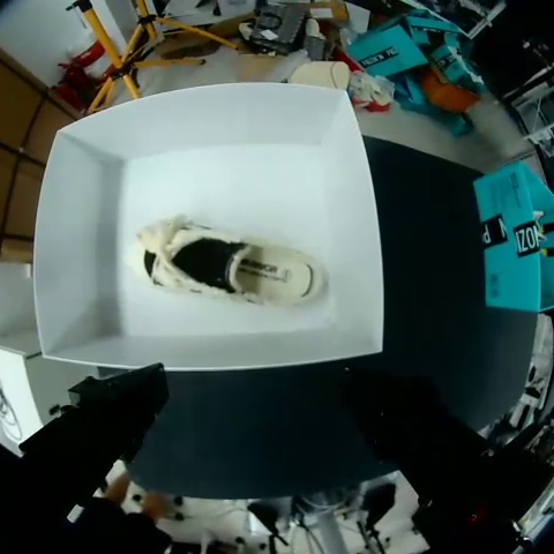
Operator: Does the shoe seen at x=180, y=254 measure wider than 4.1 centimeters across? Return a boolean.
Robot: True
Operator: From where this photo was taken, how far away is the white box seen at x=249, y=158, in centimeters?
Robot: 34.0
Operator: What's the z-distance of the shoe seen at x=180, y=254 from the camera, in centimeters?
Robot: 27.9
Operator: Please estimate how far the shoe seen at x=180, y=254 lies from the white box seen at x=249, y=158. Give it in centimeters.
Robot: 18.7
